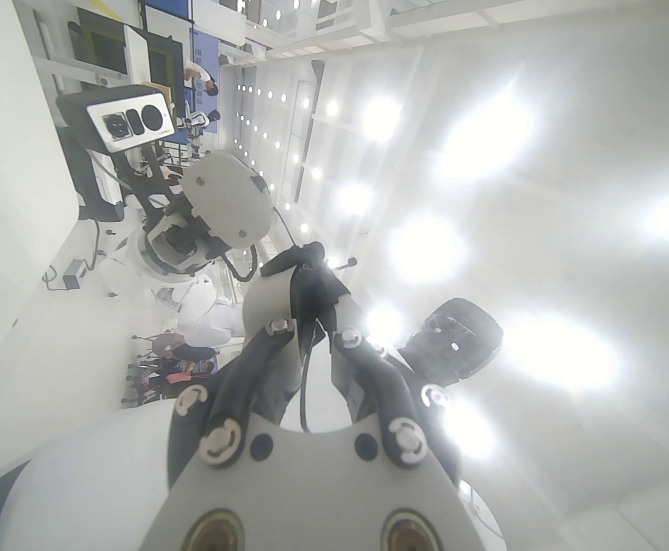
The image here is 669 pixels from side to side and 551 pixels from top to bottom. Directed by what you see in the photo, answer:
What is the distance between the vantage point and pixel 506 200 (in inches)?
121.61

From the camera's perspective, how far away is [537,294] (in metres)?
2.93

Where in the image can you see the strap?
(304, 380)

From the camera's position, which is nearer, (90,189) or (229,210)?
(229,210)

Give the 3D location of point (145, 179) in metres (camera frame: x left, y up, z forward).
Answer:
(0.179, 0.091, 0.217)

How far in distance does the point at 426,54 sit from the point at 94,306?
5401mm

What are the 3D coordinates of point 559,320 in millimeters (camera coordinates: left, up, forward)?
(-2434, -486, 2813)

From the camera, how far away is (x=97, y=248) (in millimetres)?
2271

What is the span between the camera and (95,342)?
2.18 meters

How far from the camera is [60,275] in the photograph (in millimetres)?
1661

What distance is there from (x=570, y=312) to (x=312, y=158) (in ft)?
16.88

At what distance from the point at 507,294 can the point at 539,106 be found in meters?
2.14

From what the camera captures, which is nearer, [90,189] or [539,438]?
[90,189]

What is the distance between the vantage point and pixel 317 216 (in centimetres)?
568.0

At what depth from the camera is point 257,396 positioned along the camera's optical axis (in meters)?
0.07

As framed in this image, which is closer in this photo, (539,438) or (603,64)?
(603,64)

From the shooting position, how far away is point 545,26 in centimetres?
284.4

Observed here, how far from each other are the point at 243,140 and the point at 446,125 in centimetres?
536.0
